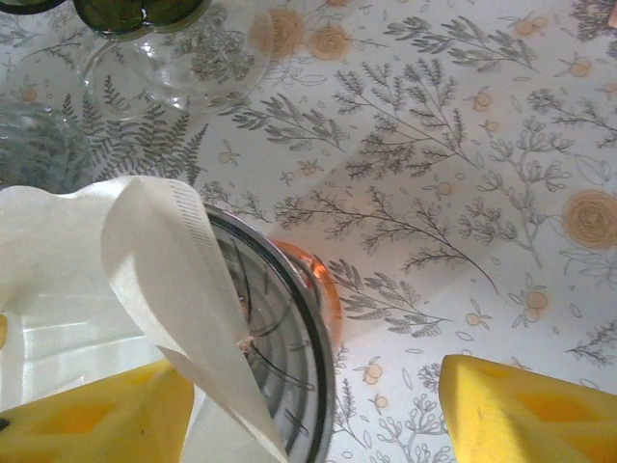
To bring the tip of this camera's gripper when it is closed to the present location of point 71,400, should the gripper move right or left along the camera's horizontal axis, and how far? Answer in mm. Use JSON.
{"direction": "left", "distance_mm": 46}

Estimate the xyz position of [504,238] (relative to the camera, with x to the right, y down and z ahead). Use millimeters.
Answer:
(130, 5, 251)

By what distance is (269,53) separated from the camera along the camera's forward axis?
0.286 metres

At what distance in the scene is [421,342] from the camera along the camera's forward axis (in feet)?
0.819

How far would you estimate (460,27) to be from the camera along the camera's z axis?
0.270 m

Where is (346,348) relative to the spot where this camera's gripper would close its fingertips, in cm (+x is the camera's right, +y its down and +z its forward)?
(2.3, 4.4, 16.2)

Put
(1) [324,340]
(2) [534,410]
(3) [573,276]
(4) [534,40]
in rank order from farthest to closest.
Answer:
(4) [534,40] → (3) [573,276] → (1) [324,340] → (2) [534,410]

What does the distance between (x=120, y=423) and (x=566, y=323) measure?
26.7cm

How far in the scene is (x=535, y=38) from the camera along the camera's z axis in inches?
10.35

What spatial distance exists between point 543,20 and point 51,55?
1.260ft

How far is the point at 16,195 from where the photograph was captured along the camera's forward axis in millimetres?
98

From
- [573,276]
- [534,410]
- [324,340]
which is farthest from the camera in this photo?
[573,276]

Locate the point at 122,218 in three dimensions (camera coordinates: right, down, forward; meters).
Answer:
(-0.048, -0.003, 0.095)

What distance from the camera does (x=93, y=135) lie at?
0.297 m

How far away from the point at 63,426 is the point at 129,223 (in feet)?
0.154

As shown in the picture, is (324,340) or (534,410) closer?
(534,410)

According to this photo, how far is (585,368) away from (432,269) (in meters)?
0.112

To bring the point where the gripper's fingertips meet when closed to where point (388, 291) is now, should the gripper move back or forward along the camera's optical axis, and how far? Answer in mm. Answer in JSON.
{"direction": "forward", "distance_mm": 163}

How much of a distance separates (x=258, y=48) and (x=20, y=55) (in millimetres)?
207

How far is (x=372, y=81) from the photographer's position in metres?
0.274

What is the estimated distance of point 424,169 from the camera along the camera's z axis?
0.861 feet

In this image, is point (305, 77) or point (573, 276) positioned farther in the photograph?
point (305, 77)

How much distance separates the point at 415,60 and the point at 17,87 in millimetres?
324

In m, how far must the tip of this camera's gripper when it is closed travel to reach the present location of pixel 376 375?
0.174

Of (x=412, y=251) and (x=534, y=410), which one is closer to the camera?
(x=534, y=410)

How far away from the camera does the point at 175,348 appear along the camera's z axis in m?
0.085

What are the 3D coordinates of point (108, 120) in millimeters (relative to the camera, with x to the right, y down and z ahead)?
(-162, -88, 297)
